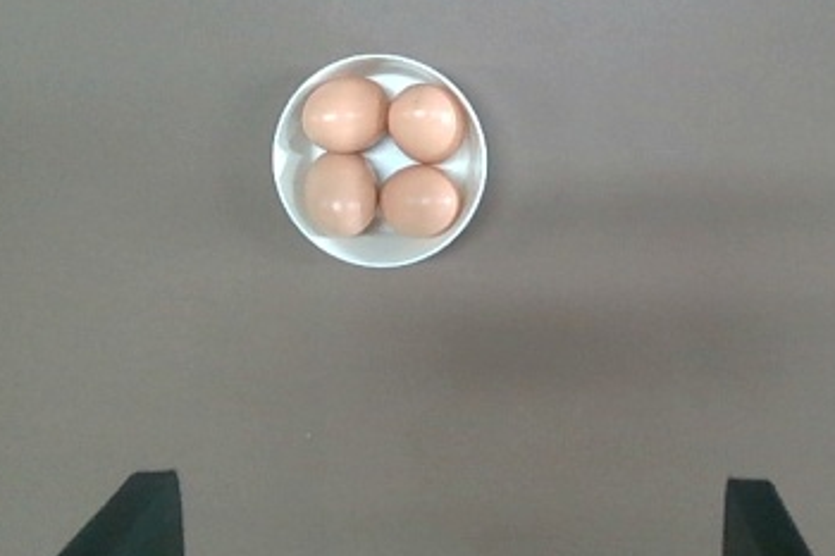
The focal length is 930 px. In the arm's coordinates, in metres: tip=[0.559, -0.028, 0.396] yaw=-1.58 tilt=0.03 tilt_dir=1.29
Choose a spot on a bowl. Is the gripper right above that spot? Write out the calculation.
Bowl: pixel (382, 258)
Spot straight below the gripper: (517, 191)
Error right in the image ~ -0.076 m
Error up in the image ~ -0.033 m
Image right, in the arm's axes = (cos(yaw), sin(yaw)) = (cos(-1.58), sin(-1.58)) = (-0.009, -1.000)
Image up, in the arm's axes = (-sin(yaw), cos(yaw)) = (1.000, -0.009)
Move = error right * image right + error up * image up = -0.076 * (-0.009, -1.000) + (-0.033) * (1.000, -0.009) = (-0.032, 0.076) m
Goal = tip + move = (0.559, -0.028) + (-0.032, 0.076) = (0.527, 0.048) m
Length of the move = sqrt((-0.032)**2 + 0.076**2) = 0.082 m
Lined up (within 0.02 m)? 0.082 >= 0.02, so no
